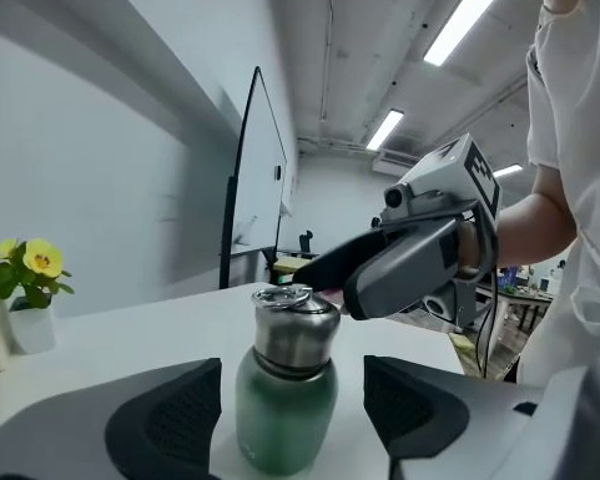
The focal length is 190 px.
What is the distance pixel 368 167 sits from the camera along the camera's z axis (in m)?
4.836

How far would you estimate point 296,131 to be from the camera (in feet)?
12.212

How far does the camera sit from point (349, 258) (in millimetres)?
174

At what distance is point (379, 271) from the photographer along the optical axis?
0.086 metres

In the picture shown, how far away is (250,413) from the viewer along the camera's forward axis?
0.082m

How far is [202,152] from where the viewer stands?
931 mm

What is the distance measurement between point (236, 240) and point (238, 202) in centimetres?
16.2

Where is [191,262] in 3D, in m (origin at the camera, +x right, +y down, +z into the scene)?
(-0.600, 0.114, 0.943)

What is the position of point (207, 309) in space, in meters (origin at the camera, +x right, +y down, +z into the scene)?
(-0.206, 0.152, 0.371)

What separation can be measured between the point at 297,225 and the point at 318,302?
4.779 meters

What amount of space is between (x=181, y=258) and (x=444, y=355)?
1070 mm

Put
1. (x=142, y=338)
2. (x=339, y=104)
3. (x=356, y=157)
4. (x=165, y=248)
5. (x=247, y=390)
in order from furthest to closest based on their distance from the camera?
(x=356, y=157) → (x=339, y=104) → (x=165, y=248) → (x=142, y=338) → (x=247, y=390)

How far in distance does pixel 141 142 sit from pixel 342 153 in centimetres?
490.6

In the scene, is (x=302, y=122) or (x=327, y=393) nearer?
(x=327, y=393)

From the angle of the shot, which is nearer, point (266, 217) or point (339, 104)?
point (266, 217)

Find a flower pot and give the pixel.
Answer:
(29, 326)

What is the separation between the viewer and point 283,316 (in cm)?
8.5

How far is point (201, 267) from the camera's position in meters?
1.043
